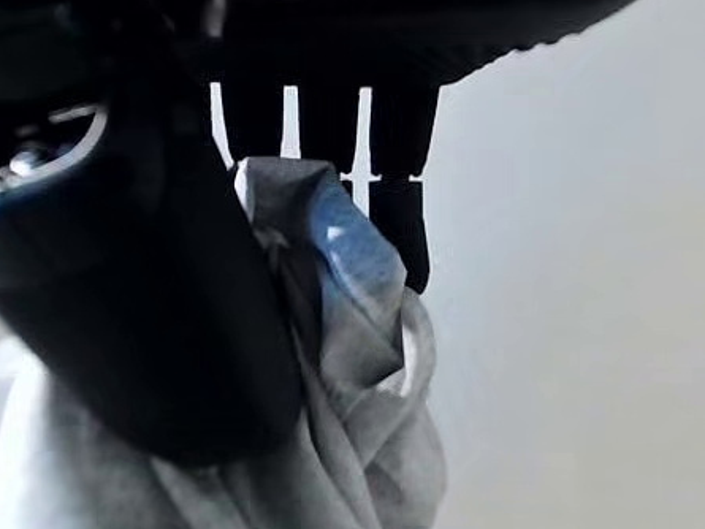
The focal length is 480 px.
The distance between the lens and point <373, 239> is 9.7 centimetres.
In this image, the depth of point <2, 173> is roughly 5.6 centimetres.
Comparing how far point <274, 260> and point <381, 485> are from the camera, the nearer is point <274, 260>.
